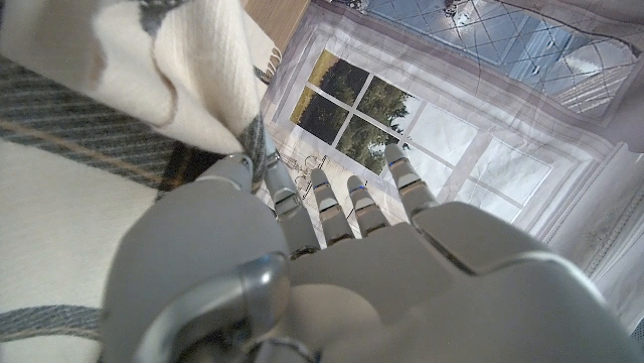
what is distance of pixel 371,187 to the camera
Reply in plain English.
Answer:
About 487 mm from the camera.
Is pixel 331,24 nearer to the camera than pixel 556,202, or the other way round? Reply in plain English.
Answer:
Should be pixel 556,202.
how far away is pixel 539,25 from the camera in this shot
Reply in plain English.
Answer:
The camera is 423 mm from pixel 539,25.
